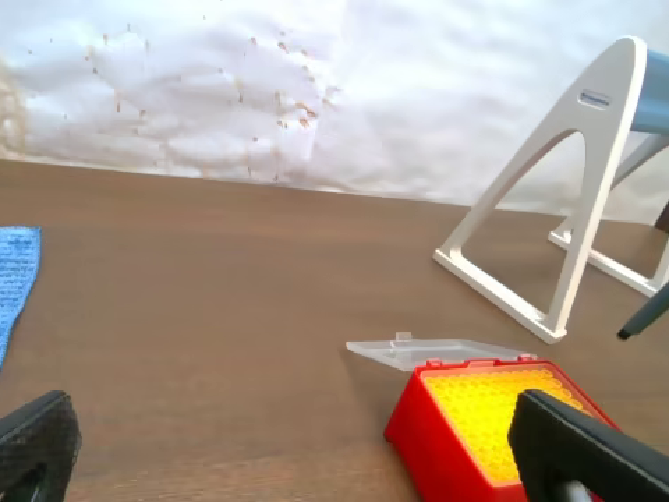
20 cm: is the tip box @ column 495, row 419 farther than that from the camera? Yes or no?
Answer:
Yes.
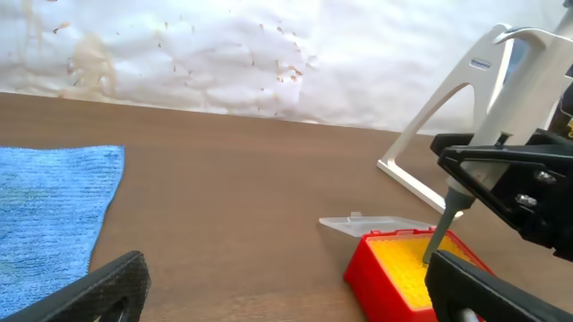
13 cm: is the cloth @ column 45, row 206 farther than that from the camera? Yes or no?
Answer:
Yes.
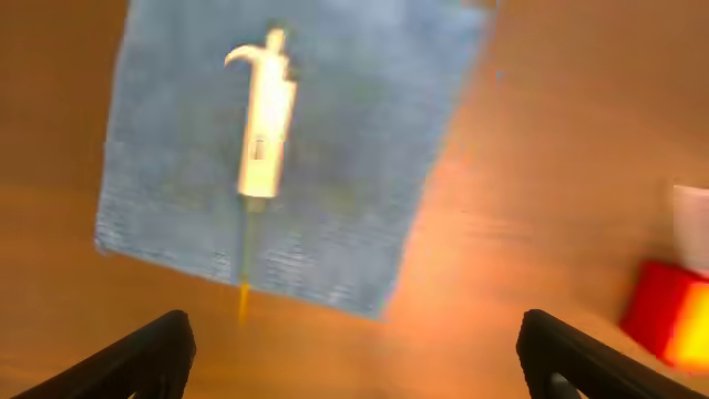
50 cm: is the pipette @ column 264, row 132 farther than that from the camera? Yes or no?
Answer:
No.
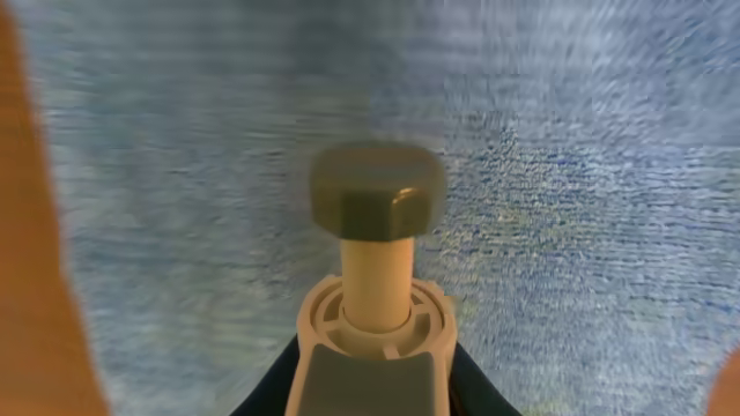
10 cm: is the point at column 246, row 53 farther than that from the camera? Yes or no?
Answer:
Yes.
